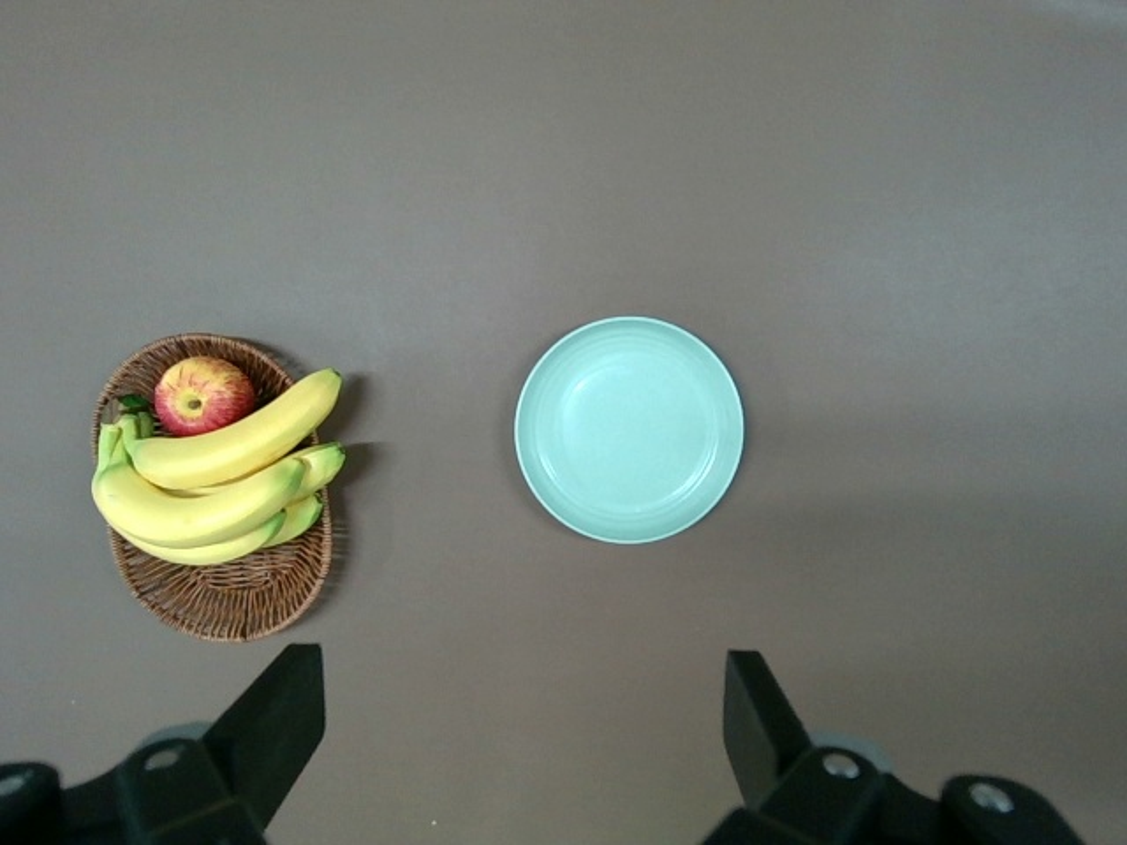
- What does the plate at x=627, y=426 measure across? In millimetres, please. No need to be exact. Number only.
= 199
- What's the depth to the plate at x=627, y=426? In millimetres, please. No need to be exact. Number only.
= 611
